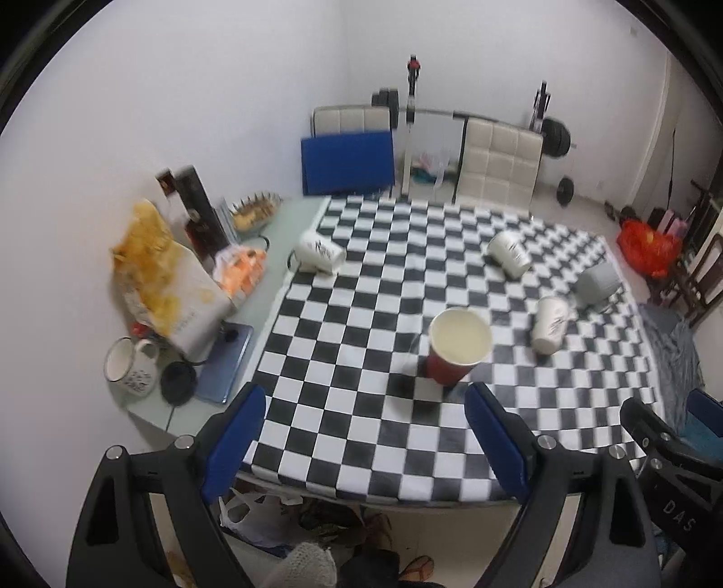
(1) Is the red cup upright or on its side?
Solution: The red cup is upright.
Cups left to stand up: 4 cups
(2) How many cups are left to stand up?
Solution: There are 4 cups left to stand up.
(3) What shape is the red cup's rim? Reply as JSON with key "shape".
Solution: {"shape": "round"}
(4) What's the length of the vector from the spot at pixel <501, 492> to the spot located at <174, 290>, in cm?
Solution: The Euclidean distance from the spot at pixel <501, 492> to the spot located at <174, 290> measures 62.8 centimeters.
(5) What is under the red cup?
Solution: a black and white checked surface
(6) Would the spot located at <131, 367> be farther from the viewpoint than the spot at pixel <421, 109>?
Solution: no
(7) Seen from the camera, which is farther off, the red paper cup located at <457, 351> or the spot located at <174, 290>?
Solution: Of the two, the red paper cup located at <457, 351> and the spot located at <174, 290>, the farther is the spot located at <174, 290>.
